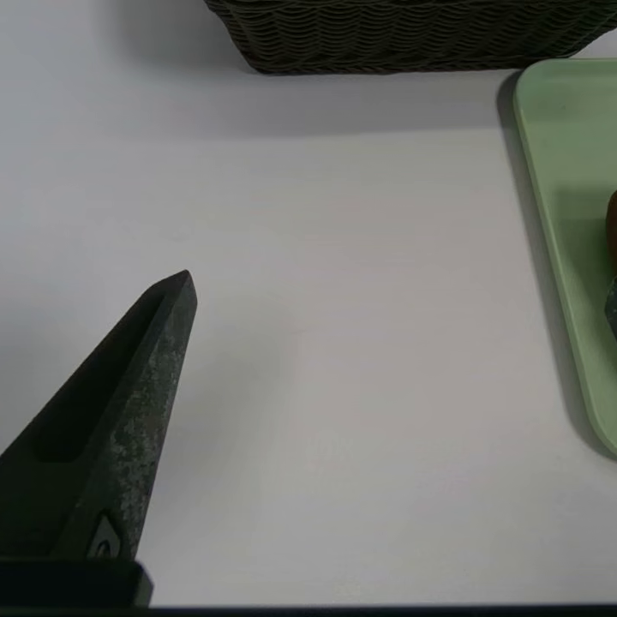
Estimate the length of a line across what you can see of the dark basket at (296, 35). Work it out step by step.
True span ~ 23.1 cm
Opposite edges: (230, 36), (598, 36)
Span in pixels = 598 - 230 = 368 px
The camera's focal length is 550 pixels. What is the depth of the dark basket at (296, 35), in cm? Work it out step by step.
Depth = focal length * true span / span in pixels = 550 * 23.1 / 368 = 34.5 cm
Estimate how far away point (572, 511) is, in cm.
28.1
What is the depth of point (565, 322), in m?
0.317
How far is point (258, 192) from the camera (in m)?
0.335
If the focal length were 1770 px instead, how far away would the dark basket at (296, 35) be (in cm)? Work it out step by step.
Depth = focal length * true span / span in pixels = 1770 * 23.1 / 368 = 111.1 cm
